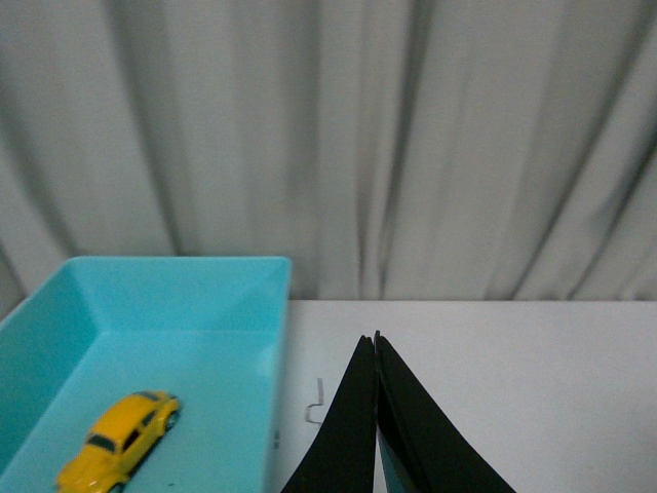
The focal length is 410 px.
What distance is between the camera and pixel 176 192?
1.506ft

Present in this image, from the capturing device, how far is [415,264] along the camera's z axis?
500 millimetres

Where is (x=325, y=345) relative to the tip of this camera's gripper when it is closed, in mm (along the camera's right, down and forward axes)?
(-11, 86, 373)

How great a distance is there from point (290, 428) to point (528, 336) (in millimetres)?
305

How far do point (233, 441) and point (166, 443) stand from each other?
6.0 cm

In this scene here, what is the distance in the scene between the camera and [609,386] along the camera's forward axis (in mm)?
435

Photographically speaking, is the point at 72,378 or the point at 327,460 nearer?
the point at 327,460

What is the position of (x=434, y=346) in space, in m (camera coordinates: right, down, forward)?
(0.124, 0.110, 0.476)

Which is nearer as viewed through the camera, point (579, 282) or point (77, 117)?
point (77, 117)

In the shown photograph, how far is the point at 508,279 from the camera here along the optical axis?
0.53 metres

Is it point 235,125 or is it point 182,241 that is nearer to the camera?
point 235,125

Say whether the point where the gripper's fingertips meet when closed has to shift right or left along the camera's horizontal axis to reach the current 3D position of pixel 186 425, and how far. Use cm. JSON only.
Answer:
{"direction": "left", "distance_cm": 14.2}

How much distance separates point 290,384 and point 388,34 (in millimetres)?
348

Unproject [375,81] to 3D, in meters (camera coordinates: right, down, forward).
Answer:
(0.043, -0.158, 0.377)

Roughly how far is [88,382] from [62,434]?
2.45 inches

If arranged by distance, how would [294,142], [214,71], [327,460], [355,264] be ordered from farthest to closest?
1. [355,264]
2. [294,142]
3. [214,71]
4. [327,460]

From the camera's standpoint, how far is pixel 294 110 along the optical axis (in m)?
0.41

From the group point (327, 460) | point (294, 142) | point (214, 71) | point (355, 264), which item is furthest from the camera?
point (355, 264)

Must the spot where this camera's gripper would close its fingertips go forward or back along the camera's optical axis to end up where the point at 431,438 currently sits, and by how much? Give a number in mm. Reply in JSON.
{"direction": "back", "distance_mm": 35}

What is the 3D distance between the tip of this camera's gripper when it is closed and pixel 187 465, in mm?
324

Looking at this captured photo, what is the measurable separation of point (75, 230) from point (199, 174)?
176 mm

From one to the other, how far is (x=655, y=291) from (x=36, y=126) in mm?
755

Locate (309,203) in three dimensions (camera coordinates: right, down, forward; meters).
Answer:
(-0.021, -0.055, 0.467)

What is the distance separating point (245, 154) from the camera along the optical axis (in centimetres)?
42.5

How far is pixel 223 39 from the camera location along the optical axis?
1.184 ft

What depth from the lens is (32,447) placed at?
1.207ft

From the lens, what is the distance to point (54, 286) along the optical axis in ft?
1.37
